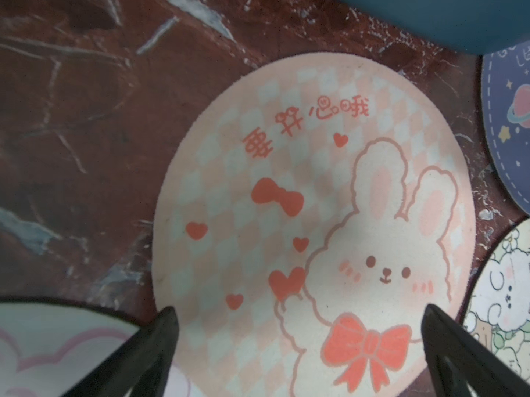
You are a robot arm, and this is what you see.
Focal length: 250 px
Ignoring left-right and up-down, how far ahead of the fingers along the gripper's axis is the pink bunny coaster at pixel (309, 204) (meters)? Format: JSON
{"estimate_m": 0.041}
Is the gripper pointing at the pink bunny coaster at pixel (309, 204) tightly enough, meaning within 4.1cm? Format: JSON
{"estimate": true}
